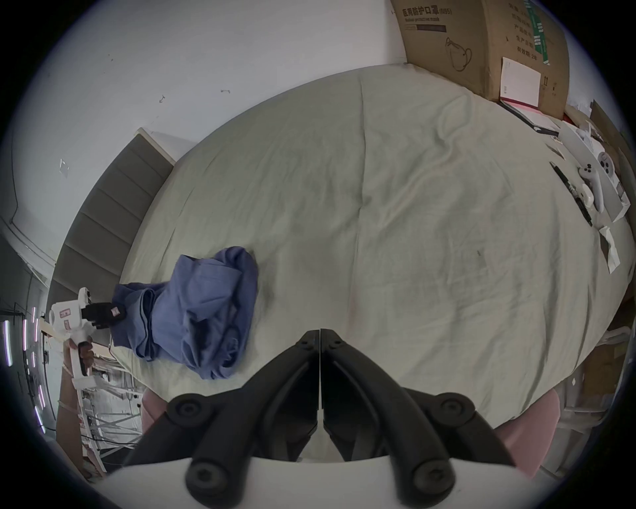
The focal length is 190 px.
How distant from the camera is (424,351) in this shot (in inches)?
5.28

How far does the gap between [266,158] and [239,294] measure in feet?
0.970

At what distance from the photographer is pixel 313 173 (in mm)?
281

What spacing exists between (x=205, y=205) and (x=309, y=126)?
0.301 metres

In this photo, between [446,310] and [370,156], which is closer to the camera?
[446,310]

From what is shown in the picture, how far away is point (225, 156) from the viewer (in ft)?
1.572

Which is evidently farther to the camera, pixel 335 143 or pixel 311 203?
pixel 335 143

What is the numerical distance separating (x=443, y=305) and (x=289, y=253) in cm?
17.9

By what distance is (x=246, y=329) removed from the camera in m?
0.198

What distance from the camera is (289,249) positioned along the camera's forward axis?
231mm

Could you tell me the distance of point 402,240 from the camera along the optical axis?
0.185m

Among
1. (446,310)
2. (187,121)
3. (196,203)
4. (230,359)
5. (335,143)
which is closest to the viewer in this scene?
(446,310)

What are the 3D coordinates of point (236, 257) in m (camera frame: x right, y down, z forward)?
(-0.105, 0.003, 0.230)

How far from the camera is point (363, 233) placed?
0.673ft

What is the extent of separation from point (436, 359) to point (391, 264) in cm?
10.1

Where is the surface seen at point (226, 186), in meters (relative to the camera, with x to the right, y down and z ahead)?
(-0.205, -0.155, 0.374)

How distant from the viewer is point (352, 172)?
0.253m

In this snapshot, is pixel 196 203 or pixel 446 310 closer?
pixel 446 310

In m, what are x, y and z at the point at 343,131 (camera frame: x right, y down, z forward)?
(0.049, -0.243, 0.316)

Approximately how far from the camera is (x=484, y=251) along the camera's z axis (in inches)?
5.77

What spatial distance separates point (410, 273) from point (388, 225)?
0.198 ft

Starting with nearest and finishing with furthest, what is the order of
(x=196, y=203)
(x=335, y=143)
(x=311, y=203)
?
(x=311, y=203) < (x=335, y=143) < (x=196, y=203)

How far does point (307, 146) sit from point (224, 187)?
0.208 metres
